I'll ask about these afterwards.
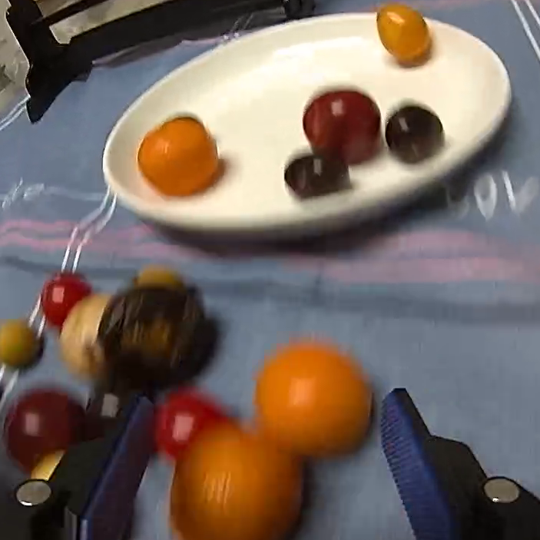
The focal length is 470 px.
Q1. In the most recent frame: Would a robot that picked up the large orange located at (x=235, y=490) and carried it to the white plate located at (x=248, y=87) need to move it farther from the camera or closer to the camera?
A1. Farther.

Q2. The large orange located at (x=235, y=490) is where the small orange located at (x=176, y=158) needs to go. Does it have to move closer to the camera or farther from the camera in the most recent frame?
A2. Closer.

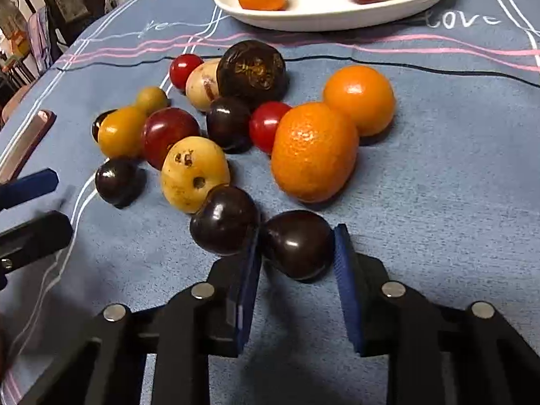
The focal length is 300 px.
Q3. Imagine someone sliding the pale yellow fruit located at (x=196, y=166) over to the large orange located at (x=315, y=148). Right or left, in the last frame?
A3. Right.

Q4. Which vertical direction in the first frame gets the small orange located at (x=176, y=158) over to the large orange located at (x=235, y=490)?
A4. Down.

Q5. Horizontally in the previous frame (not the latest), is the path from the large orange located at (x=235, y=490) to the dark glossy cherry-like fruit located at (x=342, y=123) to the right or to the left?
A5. Right.

